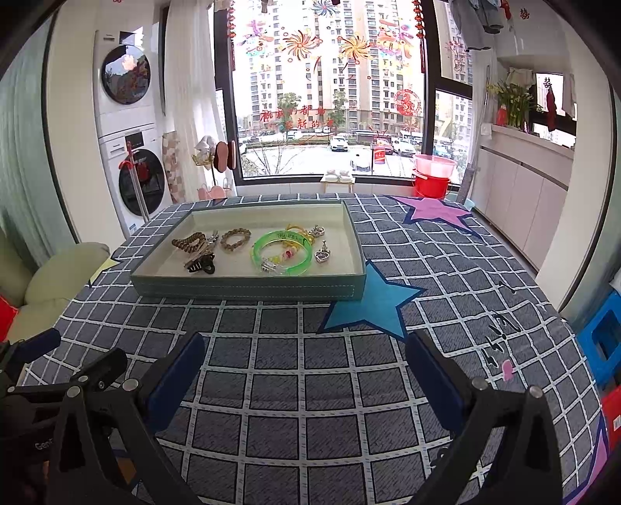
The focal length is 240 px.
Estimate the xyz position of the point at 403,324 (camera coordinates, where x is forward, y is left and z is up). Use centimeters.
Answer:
(22.1, -10.0, -5.9)

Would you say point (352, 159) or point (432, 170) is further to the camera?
point (352, 159)

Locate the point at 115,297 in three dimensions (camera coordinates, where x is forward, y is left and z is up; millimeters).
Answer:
(263, 271, -47)

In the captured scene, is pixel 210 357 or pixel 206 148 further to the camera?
pixel 206 148

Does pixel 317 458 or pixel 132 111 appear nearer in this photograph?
pixel 317 458

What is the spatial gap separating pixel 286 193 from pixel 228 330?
201.2 cm

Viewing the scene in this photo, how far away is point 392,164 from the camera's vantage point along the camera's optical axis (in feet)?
6.321

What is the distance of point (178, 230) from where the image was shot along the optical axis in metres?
0.375

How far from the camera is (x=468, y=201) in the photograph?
1.734m

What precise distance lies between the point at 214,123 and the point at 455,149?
2.184m

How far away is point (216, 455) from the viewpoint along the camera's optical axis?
0.123 metres

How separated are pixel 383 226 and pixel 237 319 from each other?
0.282m

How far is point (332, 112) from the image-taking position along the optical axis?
1.726 meters

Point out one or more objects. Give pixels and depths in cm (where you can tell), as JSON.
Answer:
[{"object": "table", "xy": [446, 280], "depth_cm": 26.8}, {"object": "green bangle", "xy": [282, 253]}, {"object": "brown coil band", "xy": [189, 242]}, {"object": "beige beaded bracelet", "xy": [236, 238]}, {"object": "grey-green tray", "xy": [248, 289], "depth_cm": 24.6}, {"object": "blue star", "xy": [369, 301], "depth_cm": 25.0}]

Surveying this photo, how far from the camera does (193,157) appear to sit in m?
1.670

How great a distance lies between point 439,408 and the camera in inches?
2.62

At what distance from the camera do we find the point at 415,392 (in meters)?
0.159

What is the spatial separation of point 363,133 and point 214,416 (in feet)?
7.095
